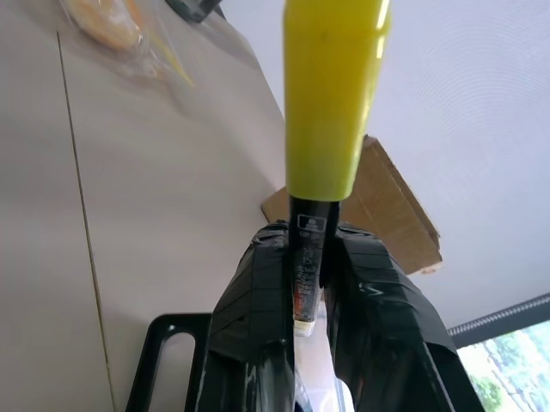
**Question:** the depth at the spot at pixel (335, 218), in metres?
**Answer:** 0.071m.

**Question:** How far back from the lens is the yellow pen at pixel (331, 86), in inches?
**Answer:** 2.1in.

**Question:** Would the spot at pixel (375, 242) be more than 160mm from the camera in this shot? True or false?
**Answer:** False.

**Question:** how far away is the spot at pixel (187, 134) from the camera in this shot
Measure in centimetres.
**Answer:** 34.9cm.

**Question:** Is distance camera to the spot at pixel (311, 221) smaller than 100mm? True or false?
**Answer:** True.

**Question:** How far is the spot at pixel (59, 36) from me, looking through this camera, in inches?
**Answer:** 10.6in.

